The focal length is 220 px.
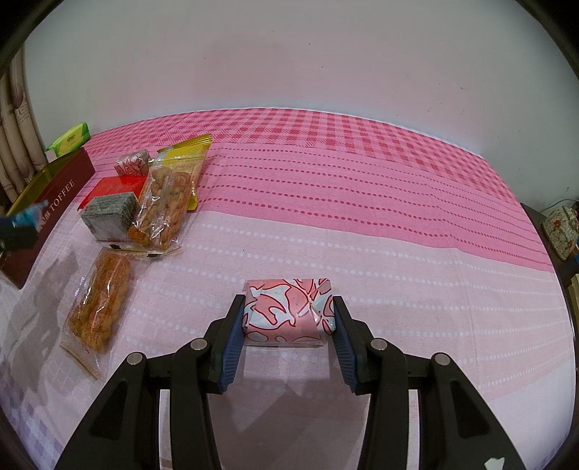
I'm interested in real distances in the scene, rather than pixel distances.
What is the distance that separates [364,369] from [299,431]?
5.6 centimetres

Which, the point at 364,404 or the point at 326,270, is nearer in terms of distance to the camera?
the point at 364,404

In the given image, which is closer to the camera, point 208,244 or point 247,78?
point 208,244

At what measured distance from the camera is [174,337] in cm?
11.0

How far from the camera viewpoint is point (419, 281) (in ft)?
0.448

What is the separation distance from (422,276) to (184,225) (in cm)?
18.6

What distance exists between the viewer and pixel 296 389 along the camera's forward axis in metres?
0.096

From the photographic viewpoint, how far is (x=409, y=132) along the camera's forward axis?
1.053 feet

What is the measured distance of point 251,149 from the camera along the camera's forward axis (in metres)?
0.245

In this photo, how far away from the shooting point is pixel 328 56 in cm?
27.2

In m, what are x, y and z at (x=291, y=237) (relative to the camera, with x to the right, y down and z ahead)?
(0.003, -0.005, 0.160)

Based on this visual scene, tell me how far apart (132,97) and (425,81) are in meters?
0.620

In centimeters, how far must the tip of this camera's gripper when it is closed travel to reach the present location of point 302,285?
2.6

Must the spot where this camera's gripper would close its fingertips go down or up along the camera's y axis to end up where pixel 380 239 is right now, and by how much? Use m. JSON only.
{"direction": "up", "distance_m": 0.041}

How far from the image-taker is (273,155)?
0.770 feet

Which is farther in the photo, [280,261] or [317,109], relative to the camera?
[317,109]

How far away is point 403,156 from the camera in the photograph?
252 millimetres

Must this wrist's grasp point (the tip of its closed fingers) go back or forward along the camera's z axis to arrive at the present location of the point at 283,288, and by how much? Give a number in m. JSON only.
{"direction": "back", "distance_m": 0.021}

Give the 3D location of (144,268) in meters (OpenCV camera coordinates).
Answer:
(-0.105, 0.017, 0.138)

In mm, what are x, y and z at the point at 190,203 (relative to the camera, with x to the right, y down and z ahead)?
(-82, -35, 174)

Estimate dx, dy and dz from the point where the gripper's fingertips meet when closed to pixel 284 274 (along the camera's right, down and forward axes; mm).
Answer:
(-3, -18, 11)

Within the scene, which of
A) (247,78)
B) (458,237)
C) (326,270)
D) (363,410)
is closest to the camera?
(363,410)

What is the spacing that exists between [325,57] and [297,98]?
0.097 metres

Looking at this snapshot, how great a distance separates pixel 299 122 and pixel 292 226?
0.228m

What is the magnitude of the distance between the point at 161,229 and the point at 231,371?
0.378 ft

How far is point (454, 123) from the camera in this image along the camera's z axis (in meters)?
0.295

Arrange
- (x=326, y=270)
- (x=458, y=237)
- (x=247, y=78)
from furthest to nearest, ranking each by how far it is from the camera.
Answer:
(x=247, y=78) → (x=458, y=237) → (x=326, y=270)
